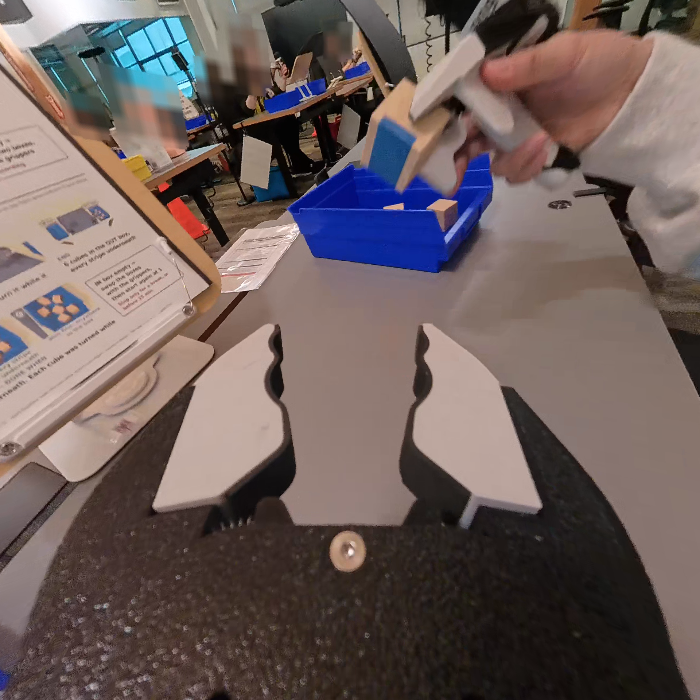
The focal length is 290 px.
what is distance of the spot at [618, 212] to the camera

58.7 centimetres.

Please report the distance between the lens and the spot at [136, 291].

32.8 centimetres.

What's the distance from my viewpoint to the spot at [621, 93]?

20.8 centimetres.

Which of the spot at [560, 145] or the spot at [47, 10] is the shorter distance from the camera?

The spot at [560, 145].

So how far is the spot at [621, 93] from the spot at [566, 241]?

25.9 centimetres.

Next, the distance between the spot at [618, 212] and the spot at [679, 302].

72.4 centimetres.

